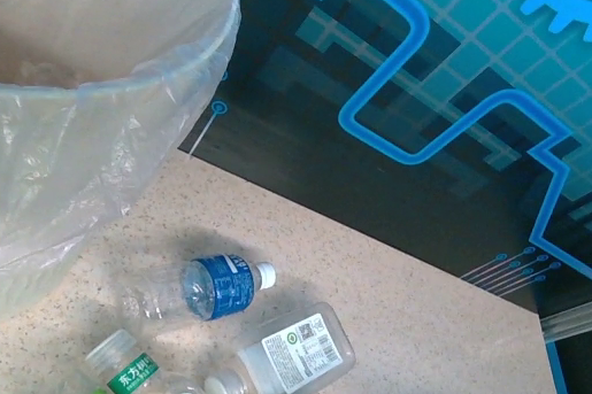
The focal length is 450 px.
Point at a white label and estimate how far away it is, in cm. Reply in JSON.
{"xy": [302, 352], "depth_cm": 46.5}
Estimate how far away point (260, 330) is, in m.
0.45
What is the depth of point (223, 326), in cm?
48.1
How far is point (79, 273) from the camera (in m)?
0.42
